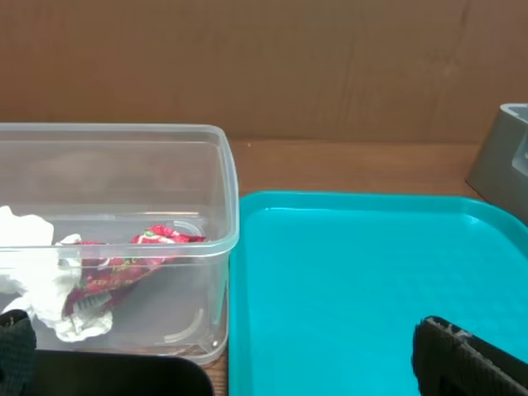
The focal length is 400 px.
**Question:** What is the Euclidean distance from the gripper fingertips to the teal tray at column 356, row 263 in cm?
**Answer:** 30.4 cm

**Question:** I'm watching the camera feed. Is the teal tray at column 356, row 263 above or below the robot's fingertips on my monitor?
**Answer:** above

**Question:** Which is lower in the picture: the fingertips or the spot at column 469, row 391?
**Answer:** the spot at column 469, row 391

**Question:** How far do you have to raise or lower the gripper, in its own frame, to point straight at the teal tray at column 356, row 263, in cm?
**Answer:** down 15.1 cm

